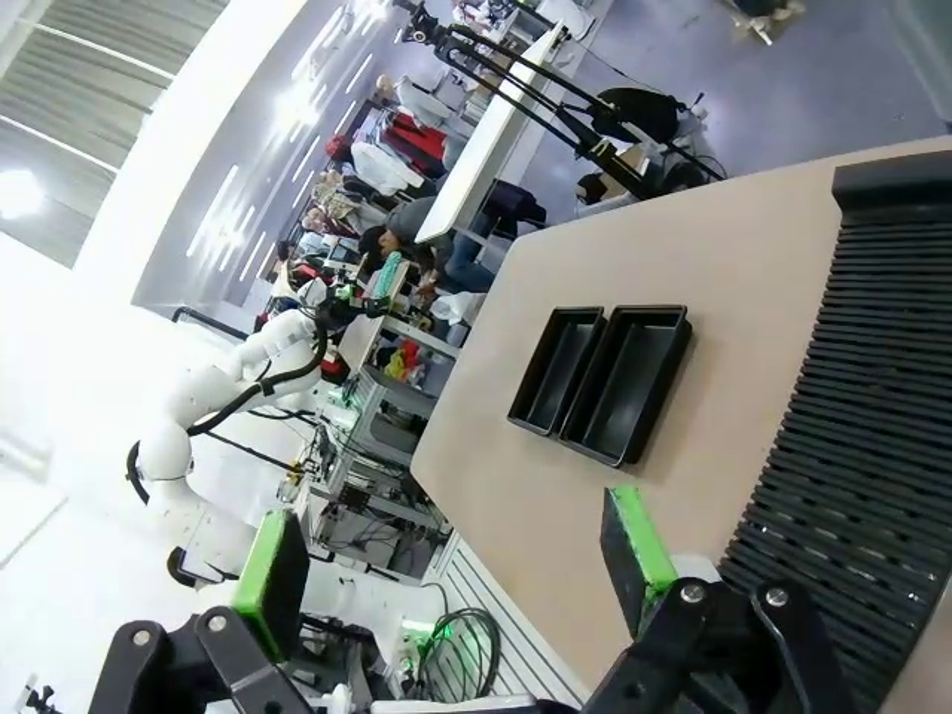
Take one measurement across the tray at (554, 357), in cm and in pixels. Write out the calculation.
Real span ≈ 19.0 cm
Opposite edges: (529, 429), (583, 308)
Span in the image = sqrt((583 - 529)^2 + (429 - 308)^2) = 133 px
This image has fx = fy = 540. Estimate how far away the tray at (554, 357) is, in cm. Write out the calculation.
Depth = focal length * real span / span in the image = 540 * 19.0 / 133 = 77.1 cm
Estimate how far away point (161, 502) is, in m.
0.861
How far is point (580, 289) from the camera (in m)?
0.840
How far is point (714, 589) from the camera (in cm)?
9.2
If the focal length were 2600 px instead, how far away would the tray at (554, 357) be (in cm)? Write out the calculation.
Depth = focal length * real span / span in the image = 2600 * 19.0 / 133 = 371.4 cm
